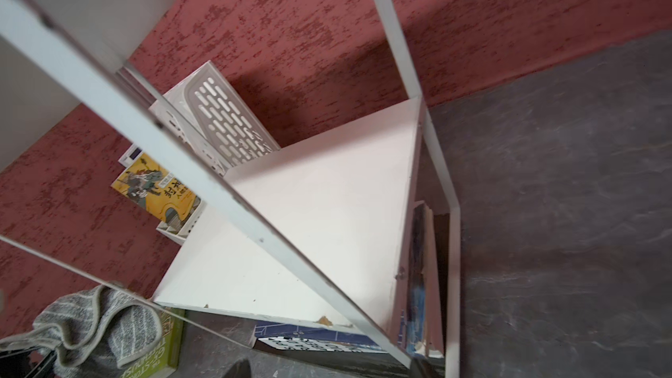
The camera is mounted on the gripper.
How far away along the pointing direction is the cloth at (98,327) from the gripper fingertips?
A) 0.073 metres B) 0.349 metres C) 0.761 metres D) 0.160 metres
D
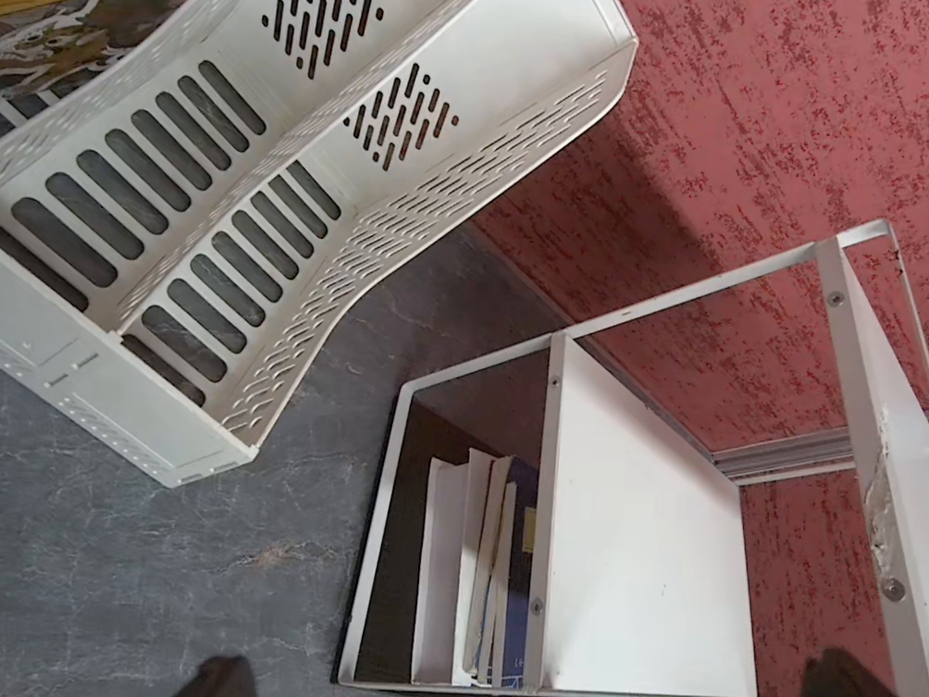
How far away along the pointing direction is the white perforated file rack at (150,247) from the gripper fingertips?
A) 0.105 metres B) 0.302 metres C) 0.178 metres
B
